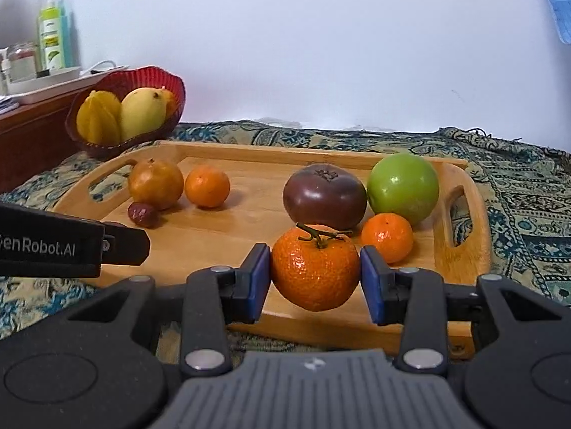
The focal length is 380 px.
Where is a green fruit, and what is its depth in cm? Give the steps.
Location: (402, 184)
Opposite edges: (369, 176), (437, 197)
Size in pixels = √((437 − 369)² + (197 − 176)²) = 71 px
Real size ≈ 5.6 cm
Distance = focal length × real size / size in pixels = 380 × 5.6 / 71 = 30.0 cm
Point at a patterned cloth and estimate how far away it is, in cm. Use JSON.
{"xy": [569, 241], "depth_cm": 27.4}
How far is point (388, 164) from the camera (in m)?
0.291
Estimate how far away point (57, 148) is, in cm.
56.2
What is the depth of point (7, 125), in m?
0.446
